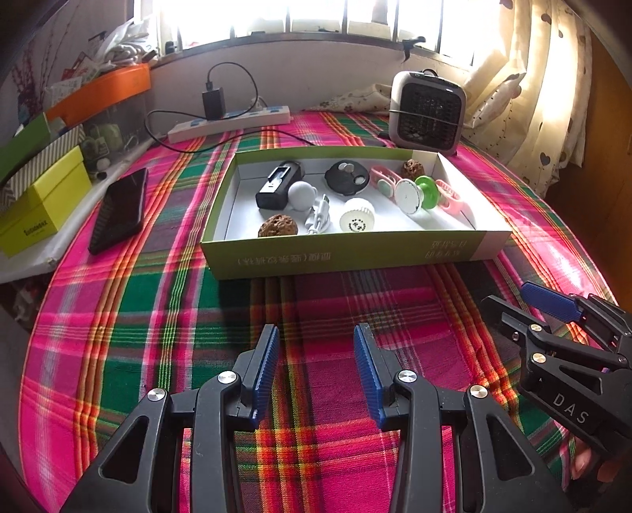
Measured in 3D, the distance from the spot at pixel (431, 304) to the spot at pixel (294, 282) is 0.095 meters.
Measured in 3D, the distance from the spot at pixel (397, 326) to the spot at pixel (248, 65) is 0.637 meters.
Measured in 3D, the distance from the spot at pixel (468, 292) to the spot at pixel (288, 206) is 0.170 meters.
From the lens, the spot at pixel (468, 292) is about 0.159 meters away.
